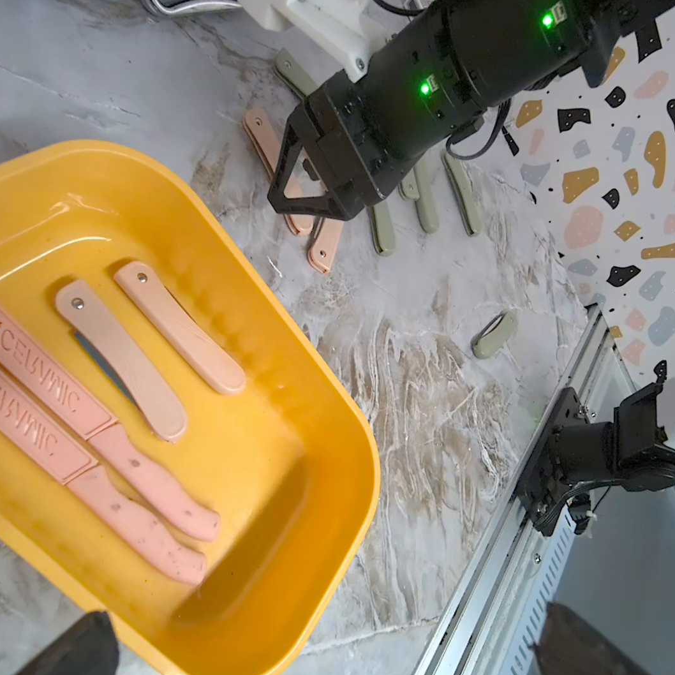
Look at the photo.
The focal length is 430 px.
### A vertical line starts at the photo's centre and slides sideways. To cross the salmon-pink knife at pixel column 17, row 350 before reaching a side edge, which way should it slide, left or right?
left

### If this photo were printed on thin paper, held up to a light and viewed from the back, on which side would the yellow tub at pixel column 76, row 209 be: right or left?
right

